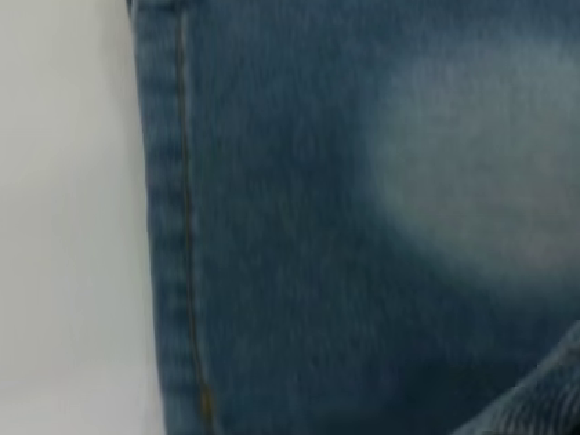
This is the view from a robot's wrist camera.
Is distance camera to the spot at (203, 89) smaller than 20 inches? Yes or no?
Yes.
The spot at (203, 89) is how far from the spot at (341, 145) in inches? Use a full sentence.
Going straight from the spot at (341, 145) to the spot at (203, 89) covers 2 inches.
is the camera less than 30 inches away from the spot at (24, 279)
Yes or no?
Yes.
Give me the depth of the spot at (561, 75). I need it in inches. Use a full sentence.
The spot at (561, 75) appears at a camera distance of 12 inches.
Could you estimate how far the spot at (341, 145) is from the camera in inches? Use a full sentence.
The estimated depth of the spot at (341, 145) from the camera is 12 inches.
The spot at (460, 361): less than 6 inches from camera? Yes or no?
No.
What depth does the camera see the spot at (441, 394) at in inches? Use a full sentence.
From the viewpoint of this photo, the spot at (441, 394) is 11 inches away.
